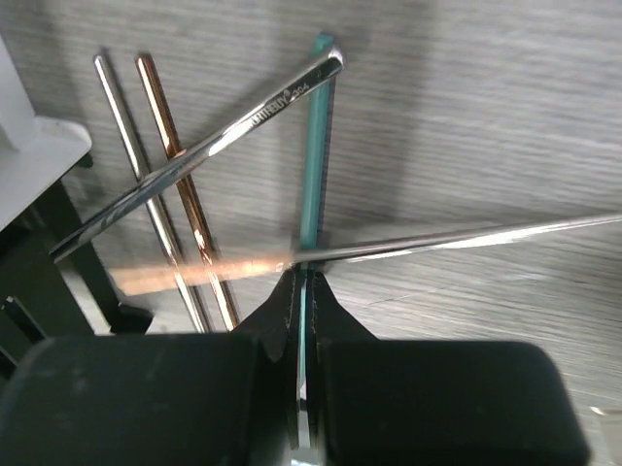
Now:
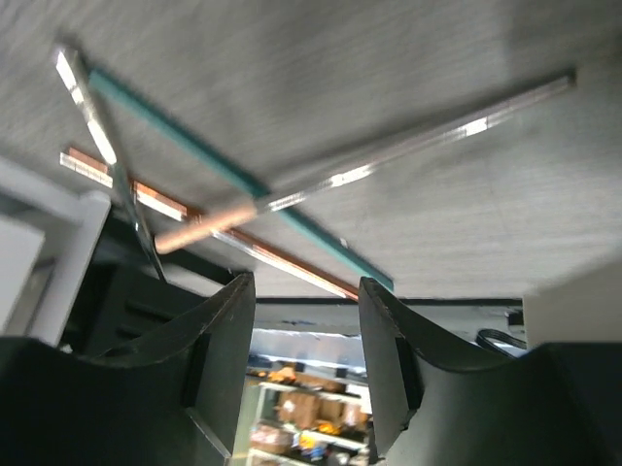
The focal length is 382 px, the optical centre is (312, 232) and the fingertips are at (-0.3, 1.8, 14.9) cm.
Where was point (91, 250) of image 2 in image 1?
[24, 206]
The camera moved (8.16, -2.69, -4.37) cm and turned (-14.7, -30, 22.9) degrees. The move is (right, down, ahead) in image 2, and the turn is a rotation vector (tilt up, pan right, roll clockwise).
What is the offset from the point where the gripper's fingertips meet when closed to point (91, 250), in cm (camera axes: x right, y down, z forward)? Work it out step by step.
Same point in image 1: (24, 206)
Lens distortion: small
Without the rotation = (24, 206) rotated by (14.7, 30, -22.9) degrees = (251, 180)
Shift in x = 251 − 91 = 160 px
Pixels from centre = 251 − 312 = -61 px
Depth = (focal length × move right − pixels from centre × move ahead) / shift = (382 × 8.16 − (-61) × (-4.37)) / 160 = (3117.12 − 266.57) / 160 = 2850.55 / 160 = 17.8 cm
Right of the camera = (x − centre x) × depth / focal length = (91 − 312) × 17.8 / 382 = -10.3 cm
Down from the camera = (y − centre y) × depth / focal length = (250 − 232) × 17.8 / 382 = 0.8 cm
Offset = (right, down, depth) − fingertips = (-10.3, 0.8, 17.8) − (-0.3, 1.8, 14.9) = (-10.0, -1.0, 2.9) cm
Would the fingertips close on that exact spot? no
